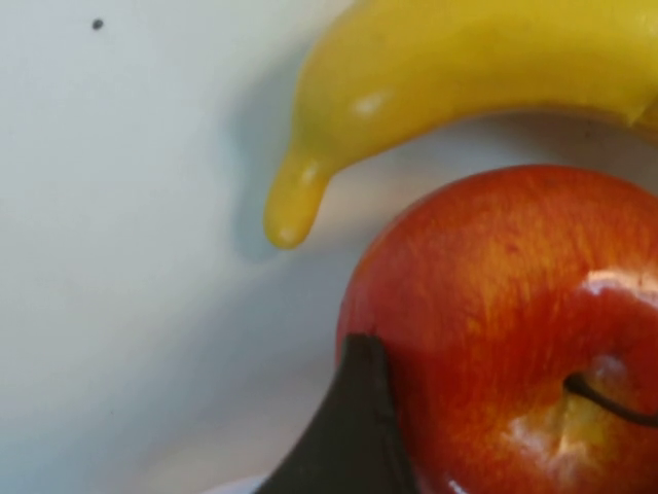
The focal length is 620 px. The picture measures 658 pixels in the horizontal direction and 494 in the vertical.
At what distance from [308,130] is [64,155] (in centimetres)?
7.8

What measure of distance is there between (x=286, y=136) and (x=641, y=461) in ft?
0.392

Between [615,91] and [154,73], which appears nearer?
[615,91]

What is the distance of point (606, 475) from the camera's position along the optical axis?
0.100 metres

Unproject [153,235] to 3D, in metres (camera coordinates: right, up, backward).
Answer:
(-0.051, 0.008, -0.186)

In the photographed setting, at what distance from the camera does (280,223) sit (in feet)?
0.545

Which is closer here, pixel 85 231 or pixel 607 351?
pixel 607 351

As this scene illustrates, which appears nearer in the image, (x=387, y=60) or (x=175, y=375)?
(x=387, y=60)

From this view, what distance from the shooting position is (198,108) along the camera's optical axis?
7.01 inches

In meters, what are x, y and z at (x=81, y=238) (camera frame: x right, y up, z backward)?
(-0.073, 0.007, -0.188)

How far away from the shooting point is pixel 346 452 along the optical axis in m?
0.072

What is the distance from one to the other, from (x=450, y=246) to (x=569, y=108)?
62 mm

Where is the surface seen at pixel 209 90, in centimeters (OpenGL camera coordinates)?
(-3.3, 4.8, -17.7)

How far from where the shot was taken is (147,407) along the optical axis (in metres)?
0.197

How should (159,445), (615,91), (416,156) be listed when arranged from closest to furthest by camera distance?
(615,91), (416,156), (159,445)

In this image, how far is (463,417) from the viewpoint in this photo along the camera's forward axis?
9.8 centimetres

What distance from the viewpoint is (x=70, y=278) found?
19.1cm

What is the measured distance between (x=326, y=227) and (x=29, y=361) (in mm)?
103

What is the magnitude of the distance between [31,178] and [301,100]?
8.8 centimetres

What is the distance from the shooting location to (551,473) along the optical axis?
99 mm

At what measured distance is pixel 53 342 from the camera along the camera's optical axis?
0.195 meters

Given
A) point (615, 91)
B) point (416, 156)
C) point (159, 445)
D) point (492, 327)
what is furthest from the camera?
point (159, 445)

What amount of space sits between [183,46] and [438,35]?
7.6cm
